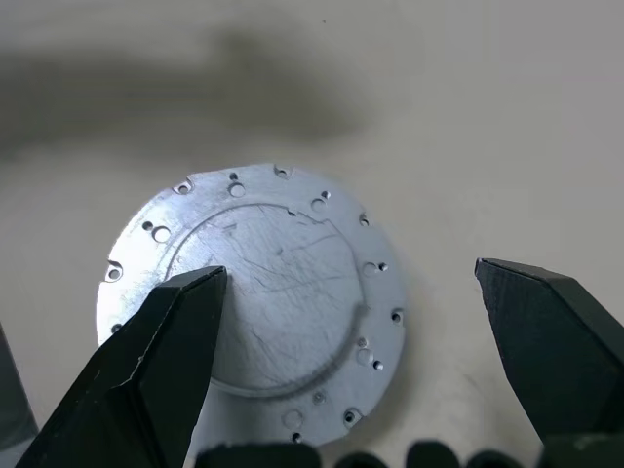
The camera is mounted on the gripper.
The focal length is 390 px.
(1) From the camera's point of view, is the surface at column 379, row 348 or the surface at column 595, row 370 farther away?
Solution: the surface at column 379, row 348
(2) From the camera's point of view, is the surface at column 275, row 44 or the surface at column 153, row 436 farther away?
Solution: the surface at column 275, row 44
(3) I'm checking: the surface at column 585, row 340 further than 6 inches from the camera?
Solution: no
